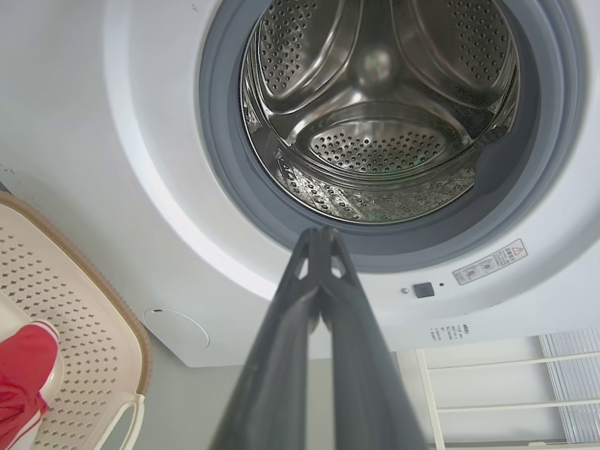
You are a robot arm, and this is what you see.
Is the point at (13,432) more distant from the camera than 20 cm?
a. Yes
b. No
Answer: a
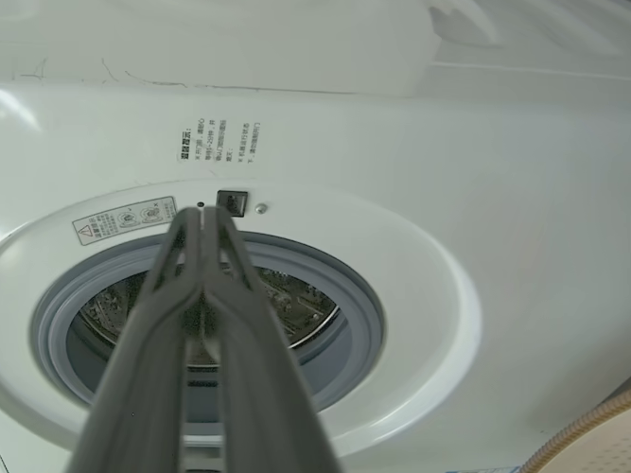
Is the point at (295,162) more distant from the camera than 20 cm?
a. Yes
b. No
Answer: a
